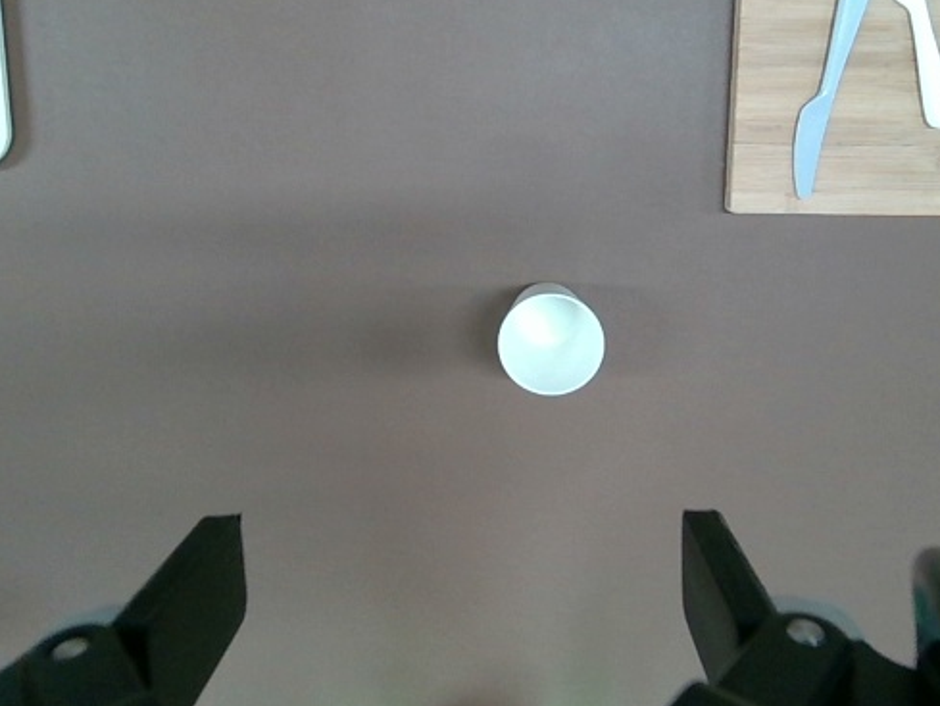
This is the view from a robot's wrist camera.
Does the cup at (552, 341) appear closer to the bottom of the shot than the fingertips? No.
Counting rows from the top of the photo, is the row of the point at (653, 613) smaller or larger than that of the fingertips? The row number is larger for the point at (653, 613).
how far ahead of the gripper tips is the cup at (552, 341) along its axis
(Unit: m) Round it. 0.37 m along the approach axis.
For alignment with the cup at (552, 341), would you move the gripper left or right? That's right.
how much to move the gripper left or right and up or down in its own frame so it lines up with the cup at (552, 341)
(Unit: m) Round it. It's 0.04 m to the right and 0.05 m down.
